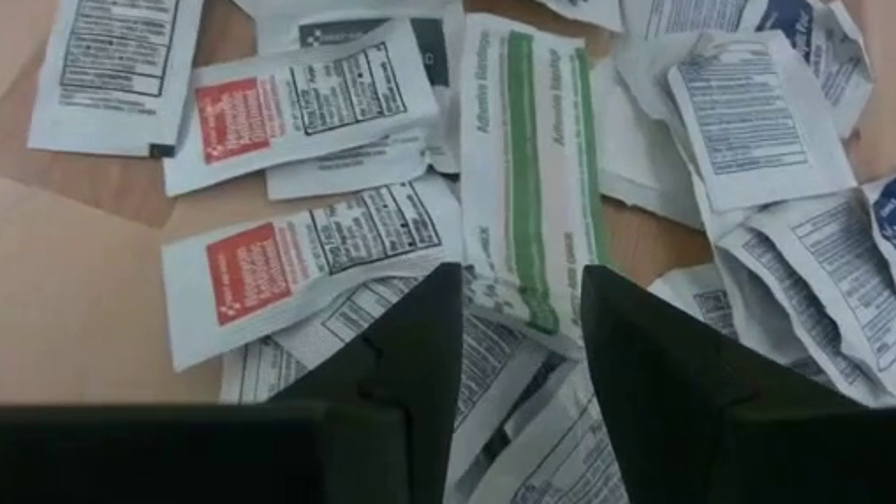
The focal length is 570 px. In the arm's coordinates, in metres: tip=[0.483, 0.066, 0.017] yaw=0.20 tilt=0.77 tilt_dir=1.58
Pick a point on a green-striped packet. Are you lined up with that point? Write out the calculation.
Green-striped packet: pixel (525, 159)
Going straight down, the gripper lands at: (504, 302)
Gap right in the picture ≈ 0.006 m
Gap up in the picture ≈ 0.035 m
Picture right, in the arm's axes = (cos(yaw), sin(yaw)) = (cos(0.20), sin(0.20)) = (0.980, 0.199)
Picture up, in the arm's axes = (-sin(yaw), cos(yaw)) = (-0.199, 0.980)
Move = gap right · picture right + gap up · picture up = 0.006 · (0.980, 0.199) + 0.035 · (-0.199, 0.980) = (-0.001, 0.035) m
New position = tip + move = (0.483, 0.066) + (-0.001, 0.035) = (0.482, 0.101) m
Length of the move = √((-0.001)² + 0.035²) = 0.035 m
Lined up (within 0.02 m)? 0.035 ≥ 0.02, so no
